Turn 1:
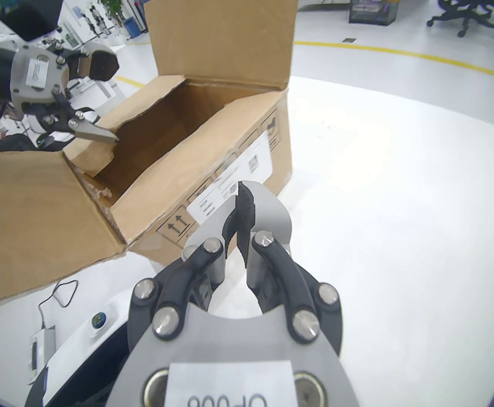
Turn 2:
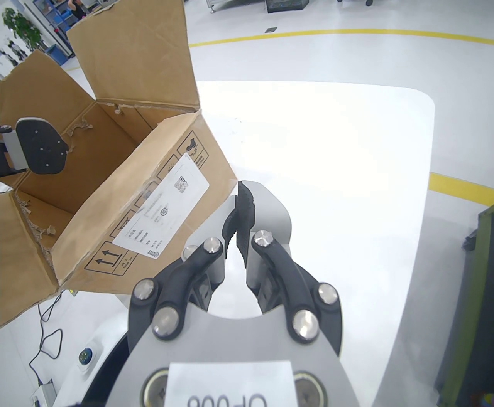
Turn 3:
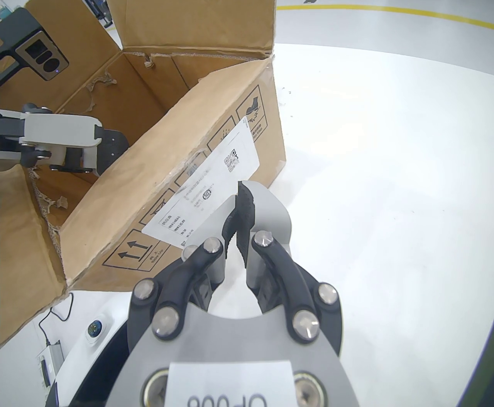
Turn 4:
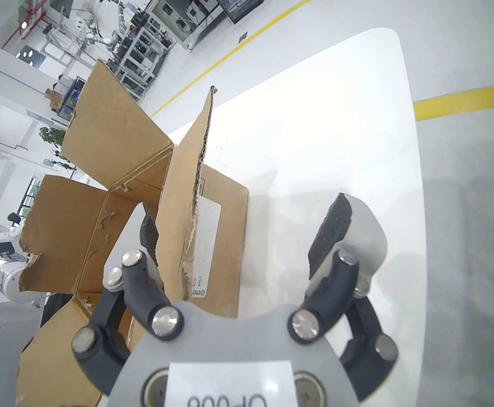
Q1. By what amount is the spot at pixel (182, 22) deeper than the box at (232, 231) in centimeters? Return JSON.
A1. {"result_cm": 243.2}

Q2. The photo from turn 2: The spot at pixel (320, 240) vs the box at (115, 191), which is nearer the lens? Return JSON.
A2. {"result": "box at (115, 191)"}

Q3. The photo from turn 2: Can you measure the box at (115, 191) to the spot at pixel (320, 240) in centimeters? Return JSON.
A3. {"result_cm": 27.0}

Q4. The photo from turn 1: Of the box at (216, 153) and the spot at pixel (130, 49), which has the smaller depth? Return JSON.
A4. {"result": "box at (216, 153)"}

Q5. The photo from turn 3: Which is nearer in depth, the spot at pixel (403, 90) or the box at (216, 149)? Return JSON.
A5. {"result": "box at (216, 149)"}

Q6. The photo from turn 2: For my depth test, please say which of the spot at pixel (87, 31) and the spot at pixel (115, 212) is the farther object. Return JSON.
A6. {"result": "spot at pixel (87, 31)"}

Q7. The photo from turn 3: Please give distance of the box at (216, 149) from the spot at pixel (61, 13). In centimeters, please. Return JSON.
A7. {"result_cm": 29.2}

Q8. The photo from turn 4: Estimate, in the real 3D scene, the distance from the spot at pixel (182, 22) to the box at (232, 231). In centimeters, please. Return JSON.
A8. {"result_cm": 383.6}

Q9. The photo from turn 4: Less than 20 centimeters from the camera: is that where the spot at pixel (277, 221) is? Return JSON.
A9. {"result": false}

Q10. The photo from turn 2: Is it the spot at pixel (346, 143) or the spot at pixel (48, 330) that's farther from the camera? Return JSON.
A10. {"result": "spot at pixel (48, 330)"}

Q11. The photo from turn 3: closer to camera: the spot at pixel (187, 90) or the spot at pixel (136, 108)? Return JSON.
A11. {"result": "spot at pixel (187, 90)"}

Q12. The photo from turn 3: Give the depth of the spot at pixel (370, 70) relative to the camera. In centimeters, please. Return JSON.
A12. {"result_cm": 31.3}

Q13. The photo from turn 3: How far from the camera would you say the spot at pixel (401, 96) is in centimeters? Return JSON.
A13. {"result_cm": 27.2}

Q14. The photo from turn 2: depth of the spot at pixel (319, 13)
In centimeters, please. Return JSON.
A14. {"result_cm": 178.9}

